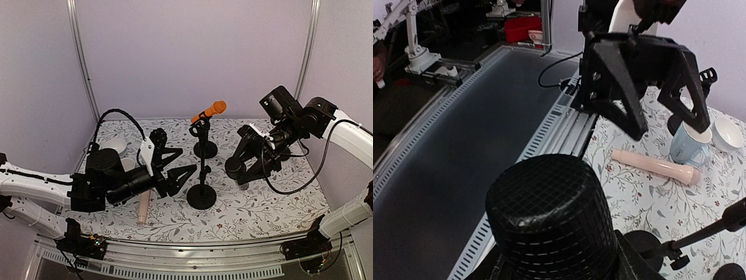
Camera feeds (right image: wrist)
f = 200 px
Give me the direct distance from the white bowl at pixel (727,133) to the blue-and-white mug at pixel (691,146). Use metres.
0.246 m
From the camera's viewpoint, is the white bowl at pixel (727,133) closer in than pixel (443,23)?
Yes
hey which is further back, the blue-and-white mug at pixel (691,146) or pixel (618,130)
Pixel (618,130)
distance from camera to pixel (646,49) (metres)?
0.151 m
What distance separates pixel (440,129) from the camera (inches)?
21.0 in
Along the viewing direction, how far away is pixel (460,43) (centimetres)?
263.0 cm
